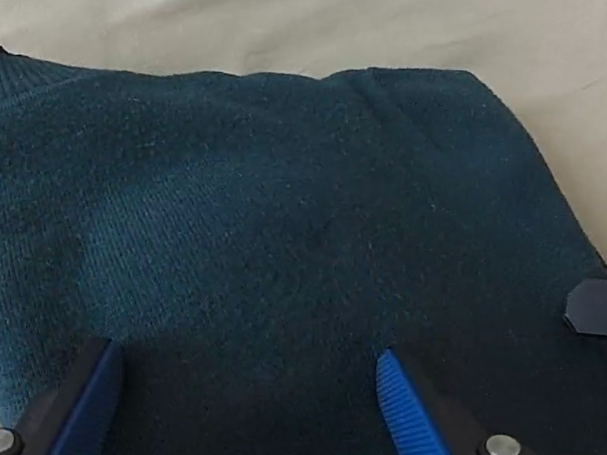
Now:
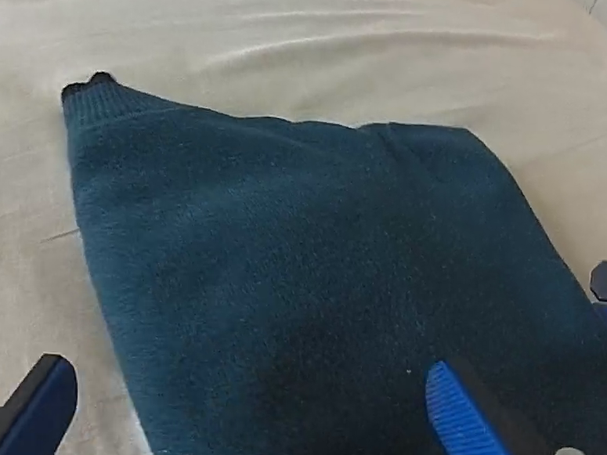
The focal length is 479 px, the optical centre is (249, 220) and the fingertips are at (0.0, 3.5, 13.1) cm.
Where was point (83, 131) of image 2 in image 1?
out of view
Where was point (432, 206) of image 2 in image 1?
[431, 189]
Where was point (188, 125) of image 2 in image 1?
[89, 103]
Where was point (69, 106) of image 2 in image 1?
out of view
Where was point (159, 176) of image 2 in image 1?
[52, 186]
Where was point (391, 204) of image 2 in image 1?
[375, 195]
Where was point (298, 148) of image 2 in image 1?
[243, 117]
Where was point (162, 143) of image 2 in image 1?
[55, 135]
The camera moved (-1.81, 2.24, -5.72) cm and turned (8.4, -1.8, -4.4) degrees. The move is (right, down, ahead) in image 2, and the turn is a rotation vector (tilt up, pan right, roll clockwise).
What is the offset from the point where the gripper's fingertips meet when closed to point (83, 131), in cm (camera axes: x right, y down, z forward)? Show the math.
In image 1: out of view, so can't triangulate
Depth by eye ≈ 21.6 cm
Right of the camera ≈ -8.0 cm
Down from the camera ≈ -4.3 cm
Offset = (right, down, depth) − fingertips = (-8.0, -4.3, 21.6) − (0.0, 3.5, 13.1) = (-8.0, -7.8, 8.5) cm
If I closed now, would that point be between the fingertips? no
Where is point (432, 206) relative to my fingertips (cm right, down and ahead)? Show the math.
In image 1: (431, 189)
Lens distortion: small
Without the rotation = (431, 189) rotated by (-8.4, 1.8, 4.4) degrees = (448, 274)
Shift in y = 274 − 206 = 68 px
Pixels from centre = 274 − 220 = 54 px
Depth = (focal length × move down − pixels from centre × move ahead) / shift = (479 × 2.24 − 54 × (-5.72)) / 68 = (1072.96 − (-308.88)) / 68 = 1381.84 / 68 = 20.3 cm
Right of the camera ≈ 8.2 cm
Down from the camera ≈ -0.6 cm
Offset = (right, down, depth) − fingertips = (8.2, -0.6, 20.3) − (0.0, 3.5, 13.1) = (8.2, -4.1, 7.2) cm
If I closed now, would that point be between the fingertips? no
